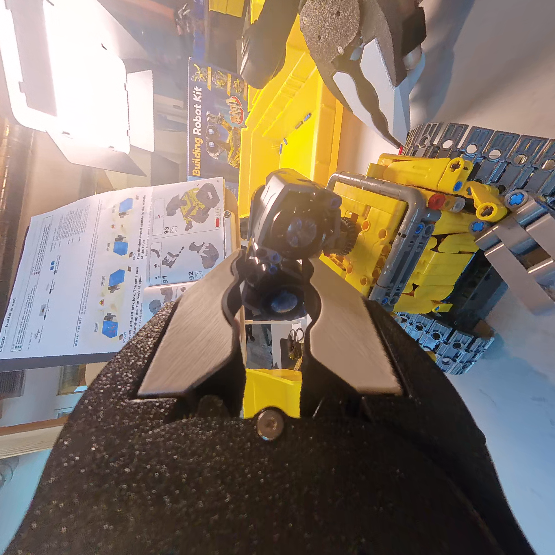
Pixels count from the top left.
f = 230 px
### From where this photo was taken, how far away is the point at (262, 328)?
It's about 2663 mm away.

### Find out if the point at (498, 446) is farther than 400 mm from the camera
No

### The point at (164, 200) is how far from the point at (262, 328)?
I get 2371 mm.

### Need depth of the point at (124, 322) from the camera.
The depth is 354 mm.

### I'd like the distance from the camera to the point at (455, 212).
It's 130 mm away.

